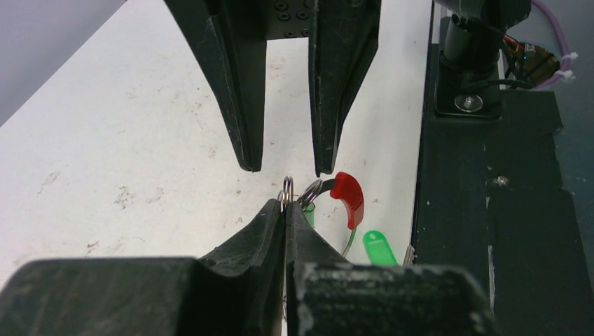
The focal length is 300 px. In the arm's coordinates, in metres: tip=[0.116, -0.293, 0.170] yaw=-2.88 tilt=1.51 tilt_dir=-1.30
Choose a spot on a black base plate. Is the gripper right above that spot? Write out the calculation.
Black base plate: pixel (490, 210)
Where the gripper would land: (323, 291)
Error right in the image ≈ 0.166 m
Error up in the image ≈ 0.065 m
Image right, in the arm's axes = (cos(yaw), sin(yaw)) = (cos(-2.88), sin(-2.88)) = (-0.966, -0.259)
Image up, in the arm's axes = (-sin(yaw), cos(yaw)) = (0.259, -0.966)
Move = error right × image right + error up × image up = 0.166 × (-0.966, -0.259) + 0.065 × (0.259, -0.966) = (-0.144, -0.106) m
Goal = tip + move = (0.116, -0.293) + (-0.144, -0.106) = (-0.028, -0.399) m
Distance to move = √((-0.144)² + (-0.106)²) = 0.179 m
Lined up (within 0.02 m)? 0.179 ≥ 0.02, so no
